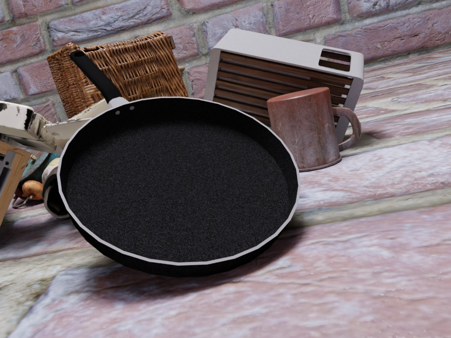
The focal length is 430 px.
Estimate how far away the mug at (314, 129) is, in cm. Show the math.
Endpoints: (275, 133), (355, 114)
Real size ~ 11.8 cm
Apparent size = sqrt((355 - 275)**2 + (133 - 114)**2) = 82 px
Distance = focal length * real size / apparent size = 430 * 11.8 / 82 = 61.9 cm
